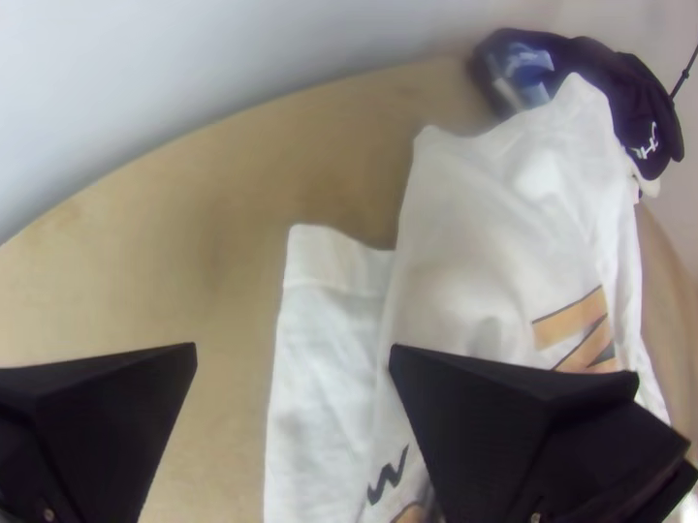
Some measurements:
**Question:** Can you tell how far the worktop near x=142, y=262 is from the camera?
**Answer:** Close to 5.6 inches.

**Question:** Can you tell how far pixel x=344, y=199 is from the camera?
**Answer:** Close to 7.7 inches.

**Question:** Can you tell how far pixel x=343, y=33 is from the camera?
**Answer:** Close to 14.1 inches.

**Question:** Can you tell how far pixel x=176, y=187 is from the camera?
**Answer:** Close to 6.8 inches.

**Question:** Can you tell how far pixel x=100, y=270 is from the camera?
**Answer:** Close to 5.3 inches.

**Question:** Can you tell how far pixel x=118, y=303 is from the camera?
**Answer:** Close to 5.1 inches.

